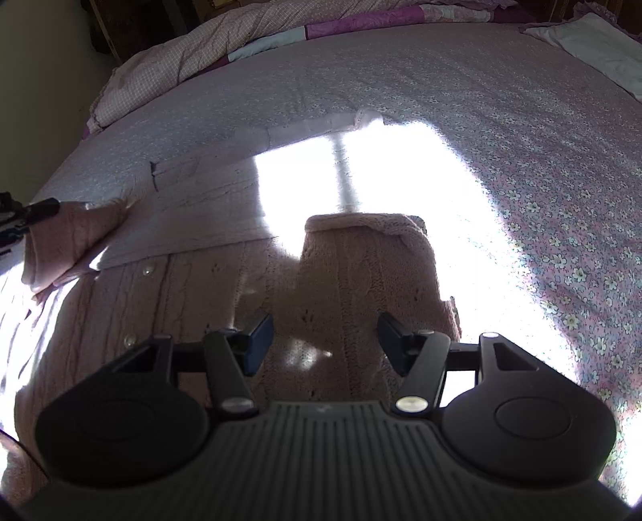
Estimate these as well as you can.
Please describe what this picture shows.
The picture shows a pink knitted garment with buttons lying on a sunlit bed with a floral cover, with black gripper jaws in the foreground.
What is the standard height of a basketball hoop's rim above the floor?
The rim of a standard basketball hoop is 10 feet, or approximately 3.05 metres, above the floor.
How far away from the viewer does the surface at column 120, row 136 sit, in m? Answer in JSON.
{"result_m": 0.608}
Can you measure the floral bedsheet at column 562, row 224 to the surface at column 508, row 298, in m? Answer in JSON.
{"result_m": 0.089}
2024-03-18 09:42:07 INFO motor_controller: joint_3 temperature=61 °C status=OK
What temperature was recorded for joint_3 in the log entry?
The recorded temperature for joint_3 was 61 °C.
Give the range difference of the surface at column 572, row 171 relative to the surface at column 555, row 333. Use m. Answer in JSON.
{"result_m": 0.074}
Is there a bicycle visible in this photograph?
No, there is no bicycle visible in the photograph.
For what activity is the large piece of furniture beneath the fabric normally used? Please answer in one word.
Sleeping
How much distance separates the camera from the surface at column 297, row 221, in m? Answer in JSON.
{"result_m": 0.229}
